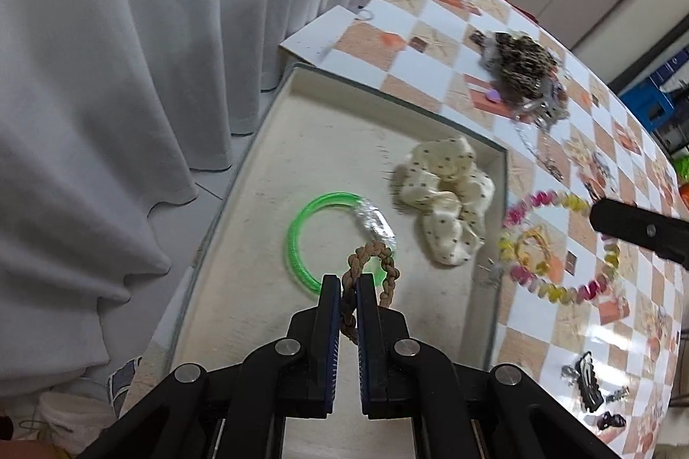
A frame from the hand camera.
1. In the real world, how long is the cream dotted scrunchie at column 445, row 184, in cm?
It comes to about 9.7 cm.
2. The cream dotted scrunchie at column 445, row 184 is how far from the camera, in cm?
It's about 25.3 cm away.
